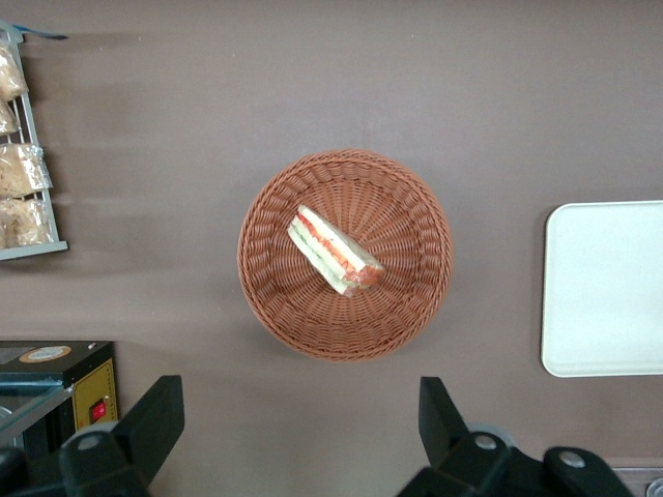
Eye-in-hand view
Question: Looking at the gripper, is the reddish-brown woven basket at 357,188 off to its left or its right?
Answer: right

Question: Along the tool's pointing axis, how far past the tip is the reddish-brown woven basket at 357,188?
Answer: approx. 42.5 cm

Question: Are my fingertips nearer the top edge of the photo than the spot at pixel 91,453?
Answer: yes

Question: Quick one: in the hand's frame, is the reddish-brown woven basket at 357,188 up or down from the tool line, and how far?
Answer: 7.5 cm up

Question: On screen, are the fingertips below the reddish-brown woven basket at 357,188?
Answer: yes

